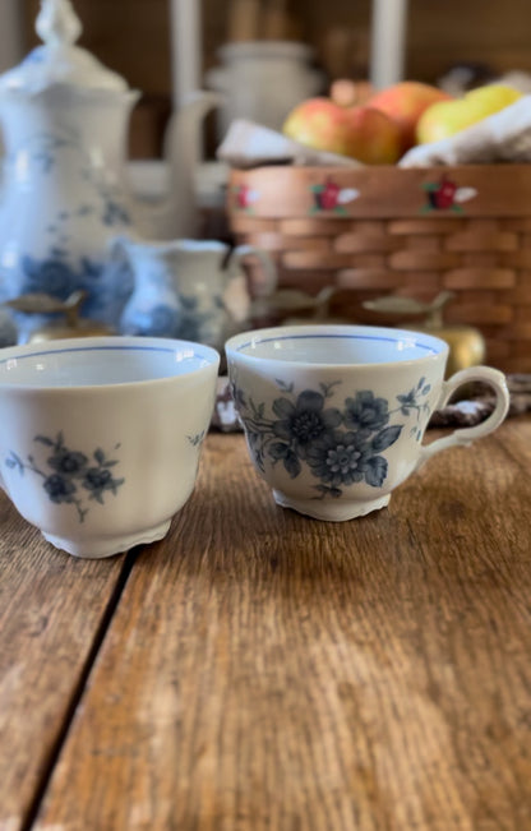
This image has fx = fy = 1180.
Prompt: Which would the camera see as farther away: the white ceramic jar located at (263, 81) or the small white creamer pitcher located at (190, 289)?
Response: The farther one is the white ceramic jar.

Prompt: Depth estimate for the fruit in basket located at (345, 130), please.
Response: 78 cm, roughly.

Prompt: The small white creamer pitcher located at (190, 289) from the gold metal object located at (435, 326), distance?
Response: Roughly 15 cm in a straight line.

Prompt: From the camera, how far is the gold metal object located at (435, 326)?
Response: The camera is 73 cm from the gold metal object located at (435, 326).

Prompt: Determine whether the white cloth napkin located at (271, 148) is located at a distance greater than 200 cm from the camera.
Response: No.

Prompt: What's the distance from my viewpoint to pixel (358, 272)?
Response: I'd say 77 cm.

Prompt: For pixel (213, 535) and pixel (4, 217), which is farther from the camera?
Response: Pixel (4, 217) is the farther one.

